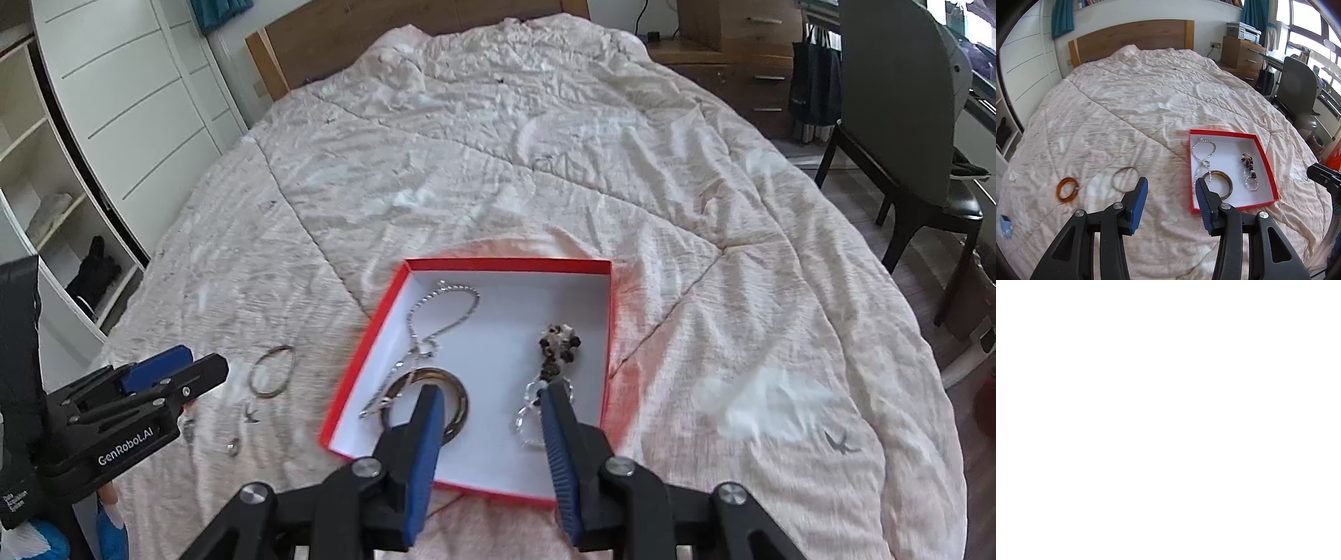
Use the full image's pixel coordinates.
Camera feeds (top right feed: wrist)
Q1. Has the surface at (x=1077, y=151) got more than 0.2 metres of space between it and the camera?
A1. Yes

Q2. At what distance from the camera does the bed located at (x=1147, y=97) appear, in m?
A2. 0.528 metres

Q3. quick q: the red box located at (x=1260, y=153) under 0.5 metres from the cam?
A3. Yes

Q4. Of the surface at (x=1253, y=123) and the surface at (x=1079, y=66), which lies nearer to the camera?
A4. The surface at (x=1253, y=123)

Q5. What's the additional depth of the surface at (x=1256, y=82) compared with the surface at (x=1198, y=128), in m?
A5. 1.059 metres

Q6. distance from camera to the surface at (x=1155, y=72), in m?
A6. 0.758 metres

Q7. Find out if the surface at (x=1133, y=97) is farther than 0.28 metres from the camera
A7. Yes

